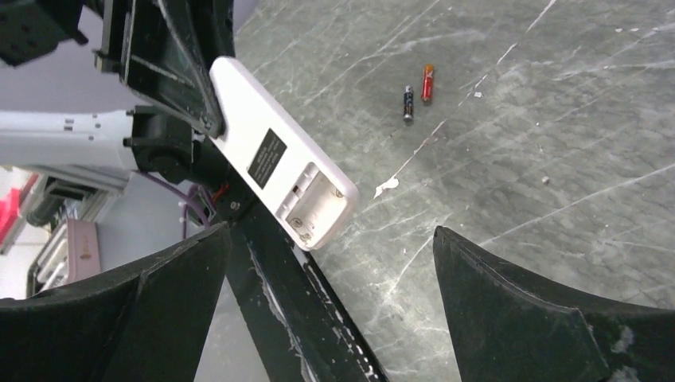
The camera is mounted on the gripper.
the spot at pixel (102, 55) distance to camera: 23 centimeters
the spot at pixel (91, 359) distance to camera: 7 centimeters
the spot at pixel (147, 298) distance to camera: 9 centimeters
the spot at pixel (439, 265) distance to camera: 14 centimeters
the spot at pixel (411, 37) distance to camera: 42 centimeters
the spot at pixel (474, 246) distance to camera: 11 centimeters
